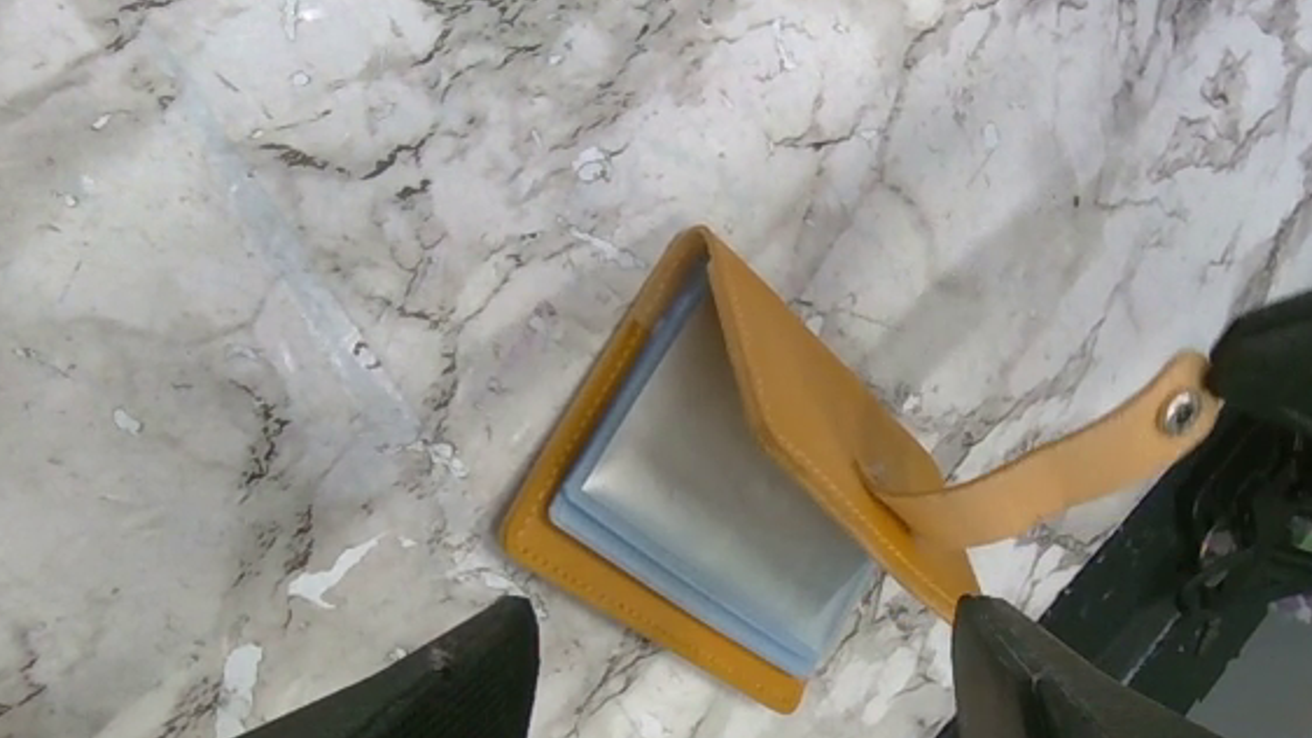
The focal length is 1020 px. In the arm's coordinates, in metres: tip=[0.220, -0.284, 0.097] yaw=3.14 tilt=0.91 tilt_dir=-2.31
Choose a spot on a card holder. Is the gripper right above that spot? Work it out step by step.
Card holder: at (720, 535)
Spot straight below the gripper: (486, 500)
Gap right in the picture ≈ 0.051 m
Gap up in the picture ≈ -0.015 m
Picture right, in the arm's axes = (cos(yaw), sin(yaw)) = (cos(3.14), sin(3.14)) = (-1.000, 0.002)
Picture up, in the arm's axes = (-sin(yaw), cos(yaw)) = (-0.002, -1.000)
Move = gap right × picture right + gap up × picture up = 0.051 × (-1.000, 0.002) + (-0.015) × (-0.002, -1.000) = (-0.051, 0.015) m
Target = tip + move = (0.220, -0.284) + (-0.051, 0.015) = (0.169, -0.269) m
Distance to move = √((-0.051)² + 0.015²) = 0.053 m
Lined up (within 0.02 m)? 0.053 ≥ 0.02, so no
